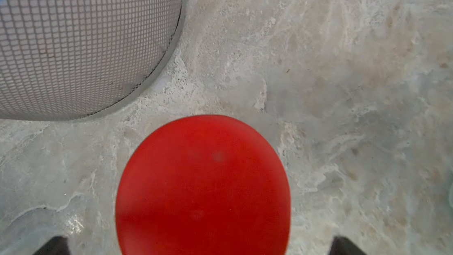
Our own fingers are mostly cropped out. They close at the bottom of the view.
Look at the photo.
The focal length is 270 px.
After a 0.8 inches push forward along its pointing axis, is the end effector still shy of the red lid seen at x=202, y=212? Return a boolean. False
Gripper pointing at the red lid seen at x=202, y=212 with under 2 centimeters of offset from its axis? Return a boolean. True
